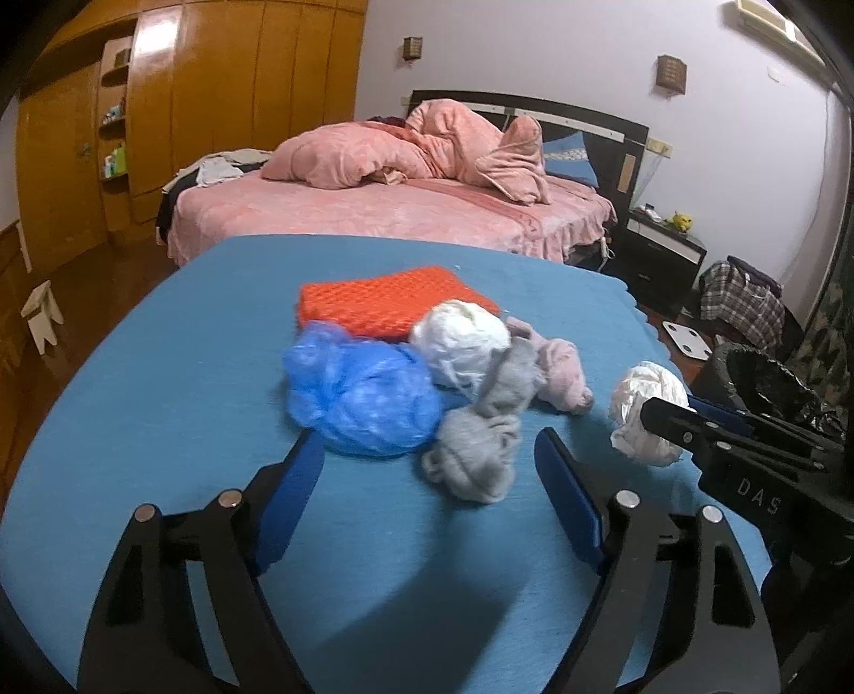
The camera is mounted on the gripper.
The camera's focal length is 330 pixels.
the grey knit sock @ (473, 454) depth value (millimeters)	140
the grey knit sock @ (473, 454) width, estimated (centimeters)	3.8
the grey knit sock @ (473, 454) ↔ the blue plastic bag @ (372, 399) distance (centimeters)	5.5
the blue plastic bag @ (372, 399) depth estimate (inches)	6.2
